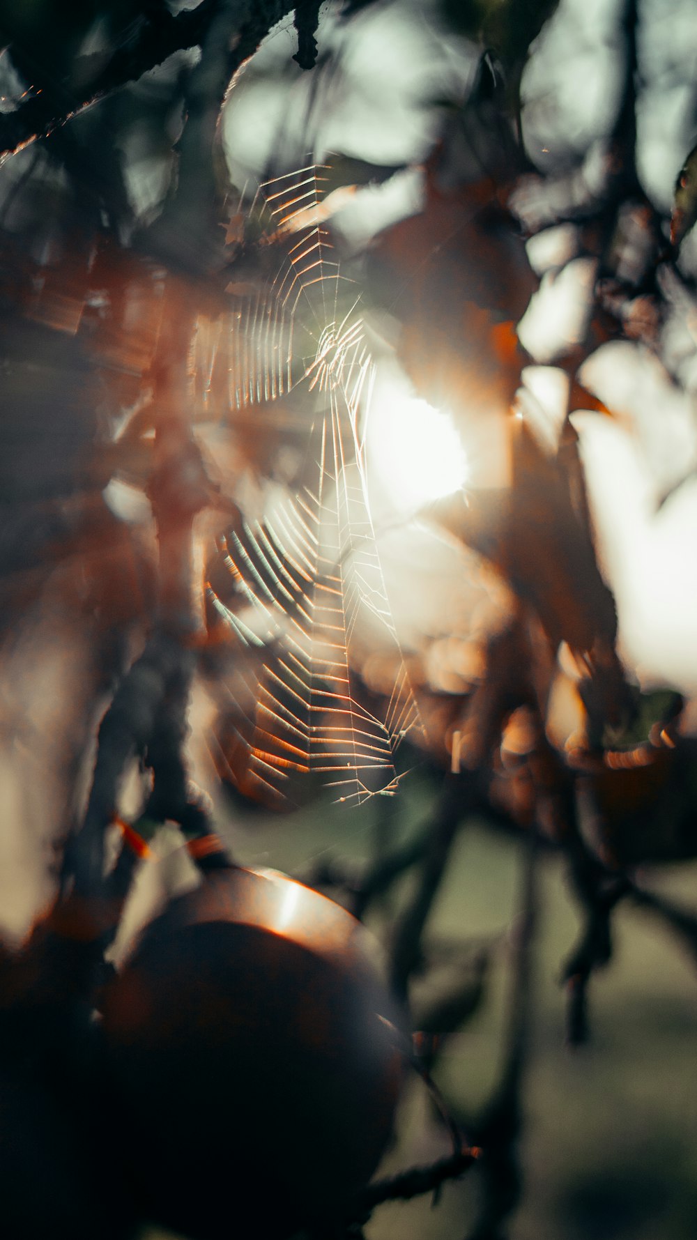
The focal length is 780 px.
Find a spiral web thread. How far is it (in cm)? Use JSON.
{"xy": [308, 533], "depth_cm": 20.8}
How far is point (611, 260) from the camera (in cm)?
22.1
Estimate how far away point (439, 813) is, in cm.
21.2
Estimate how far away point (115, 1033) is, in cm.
13.4
